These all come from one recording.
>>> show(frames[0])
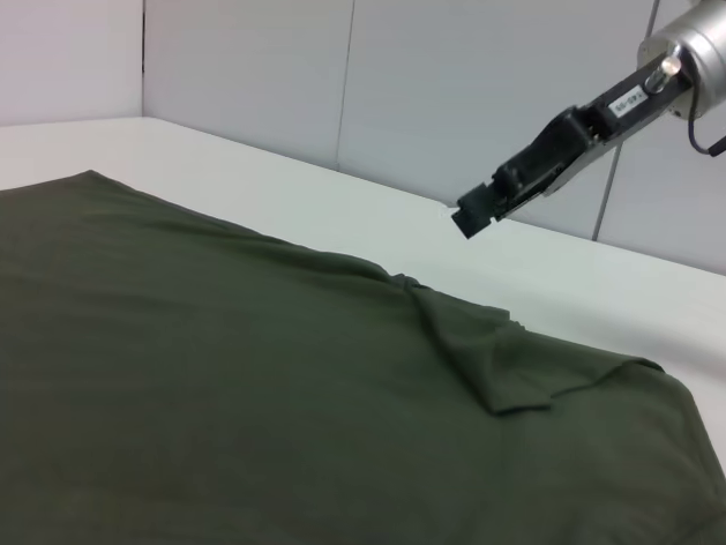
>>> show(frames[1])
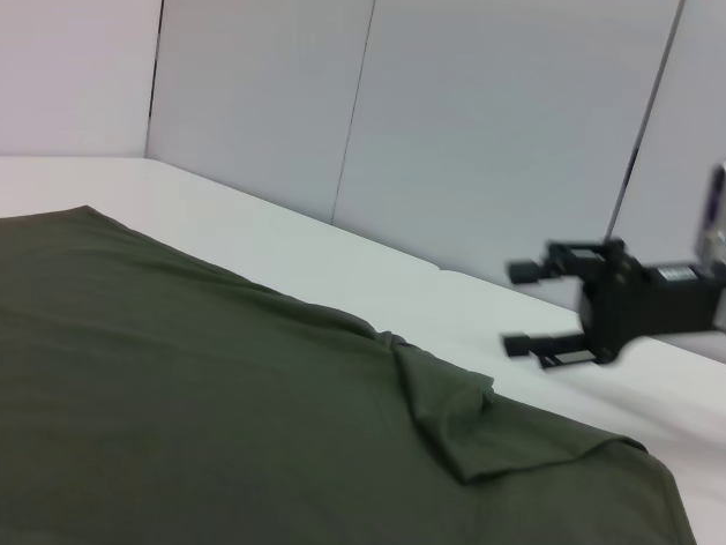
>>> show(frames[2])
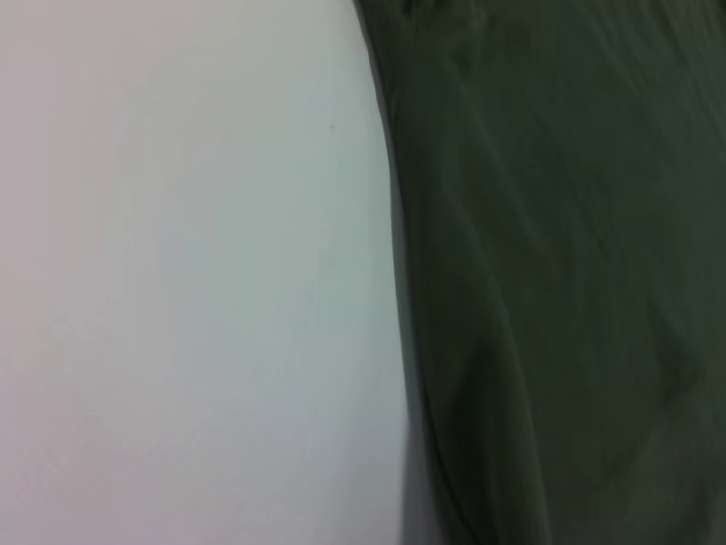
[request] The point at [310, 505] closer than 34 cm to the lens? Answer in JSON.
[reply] {"value": true}
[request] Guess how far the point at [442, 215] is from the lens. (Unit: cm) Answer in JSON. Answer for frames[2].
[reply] {"value_cm": 23.8}
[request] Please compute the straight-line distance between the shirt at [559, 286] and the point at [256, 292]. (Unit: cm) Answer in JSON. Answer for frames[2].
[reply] {"value_cm": 14.4}
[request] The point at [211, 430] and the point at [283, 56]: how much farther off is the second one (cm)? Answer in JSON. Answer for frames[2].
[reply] {"value_cm": 5.6}
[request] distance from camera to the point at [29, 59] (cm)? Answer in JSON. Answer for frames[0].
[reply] {"value_cm": 97.1}
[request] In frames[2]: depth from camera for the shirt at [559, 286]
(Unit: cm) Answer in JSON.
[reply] {"value_cm": 28.1}
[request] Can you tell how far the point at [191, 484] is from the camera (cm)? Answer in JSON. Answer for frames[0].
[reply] {"value_cm": 35.0}
